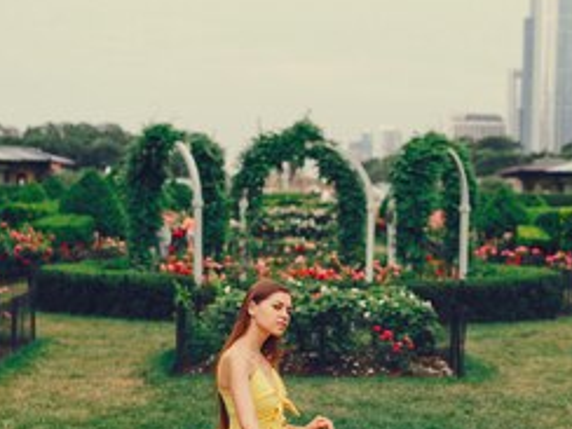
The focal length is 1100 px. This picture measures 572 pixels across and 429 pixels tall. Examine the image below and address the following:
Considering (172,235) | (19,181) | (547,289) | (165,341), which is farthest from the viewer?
(19,181)

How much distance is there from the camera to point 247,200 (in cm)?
1895

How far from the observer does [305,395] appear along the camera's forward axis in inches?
470

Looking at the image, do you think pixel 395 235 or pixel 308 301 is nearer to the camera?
pixel 308 301

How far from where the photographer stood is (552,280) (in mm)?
19583

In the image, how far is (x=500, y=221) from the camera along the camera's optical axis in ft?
95.3

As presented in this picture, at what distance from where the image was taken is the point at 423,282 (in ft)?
59.5

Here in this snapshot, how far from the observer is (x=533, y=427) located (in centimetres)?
1026

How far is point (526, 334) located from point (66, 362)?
24.0 ft

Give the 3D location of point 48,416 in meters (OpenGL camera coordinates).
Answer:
(-2.29, -1.96, -10.73)

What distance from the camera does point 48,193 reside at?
155 ft

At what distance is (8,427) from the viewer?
10203mm

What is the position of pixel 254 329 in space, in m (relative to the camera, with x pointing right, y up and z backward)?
(-0.14, -0.50, -4.77)

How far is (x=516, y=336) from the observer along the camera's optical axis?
1691cm

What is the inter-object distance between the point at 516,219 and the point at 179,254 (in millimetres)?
10538

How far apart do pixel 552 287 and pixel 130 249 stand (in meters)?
7.78

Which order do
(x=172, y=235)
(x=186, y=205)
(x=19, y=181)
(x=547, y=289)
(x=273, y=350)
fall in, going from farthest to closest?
(x=19, y=181), (x=186, y=205), (x=172, y=235), (x=547, y=289), (x=273, y=350)

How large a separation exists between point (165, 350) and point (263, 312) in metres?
10.5

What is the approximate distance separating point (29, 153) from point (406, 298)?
45288 millimetres

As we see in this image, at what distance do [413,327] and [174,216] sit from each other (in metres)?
12.3

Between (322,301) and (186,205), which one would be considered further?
(186,205)

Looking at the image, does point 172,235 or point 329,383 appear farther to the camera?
point 172,235

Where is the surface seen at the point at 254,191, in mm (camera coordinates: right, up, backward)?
(-520, 383, -18810)
